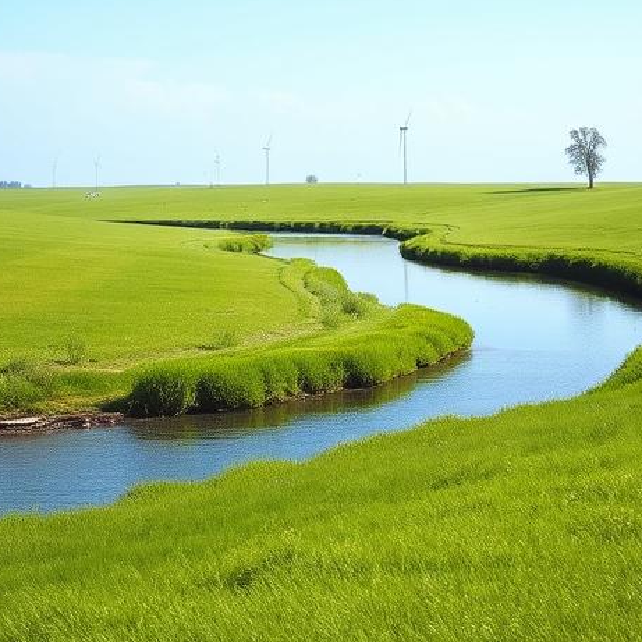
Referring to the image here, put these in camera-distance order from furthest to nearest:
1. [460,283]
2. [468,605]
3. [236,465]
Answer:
[460,283]
[236,465]
[468,605]

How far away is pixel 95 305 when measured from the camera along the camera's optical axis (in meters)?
53.7

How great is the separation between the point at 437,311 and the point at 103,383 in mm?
21766

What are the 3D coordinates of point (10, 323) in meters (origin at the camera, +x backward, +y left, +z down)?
(-47.49, 13.64, 0.04)

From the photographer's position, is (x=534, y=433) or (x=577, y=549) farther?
(x=534, y=433)

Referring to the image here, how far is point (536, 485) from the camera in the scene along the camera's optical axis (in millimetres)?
13936

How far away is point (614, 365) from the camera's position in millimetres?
42107

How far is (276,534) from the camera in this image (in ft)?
45.4

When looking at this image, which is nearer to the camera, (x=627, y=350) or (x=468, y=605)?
(x=468, y=605)

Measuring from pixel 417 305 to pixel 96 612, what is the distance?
155ft

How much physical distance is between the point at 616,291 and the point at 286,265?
23932 millimetres

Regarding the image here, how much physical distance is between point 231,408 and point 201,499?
17.6 m

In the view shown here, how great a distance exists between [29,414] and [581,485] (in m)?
25.5

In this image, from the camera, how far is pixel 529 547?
31.7ft

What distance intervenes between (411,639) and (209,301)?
166ft

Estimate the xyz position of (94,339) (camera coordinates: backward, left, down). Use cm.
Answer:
(-4540, 954, 68)

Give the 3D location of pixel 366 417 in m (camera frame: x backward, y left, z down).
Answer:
(-35.46, -1.53, 3.10)

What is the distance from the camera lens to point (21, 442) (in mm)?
32510

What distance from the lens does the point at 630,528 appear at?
32.3ft

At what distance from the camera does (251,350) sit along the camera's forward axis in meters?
43.2

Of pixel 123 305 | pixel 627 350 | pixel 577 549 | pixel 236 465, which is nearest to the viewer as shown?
pixel 577 549

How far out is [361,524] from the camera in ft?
44.8
